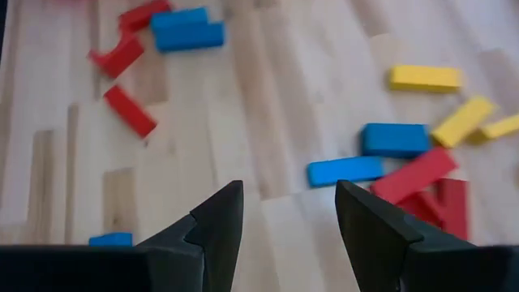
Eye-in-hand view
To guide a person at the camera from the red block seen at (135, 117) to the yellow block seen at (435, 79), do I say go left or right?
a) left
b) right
b) right

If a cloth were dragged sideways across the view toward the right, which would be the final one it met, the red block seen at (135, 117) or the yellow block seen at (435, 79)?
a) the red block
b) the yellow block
b) the yellow block

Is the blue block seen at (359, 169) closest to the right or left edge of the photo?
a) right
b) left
a) right

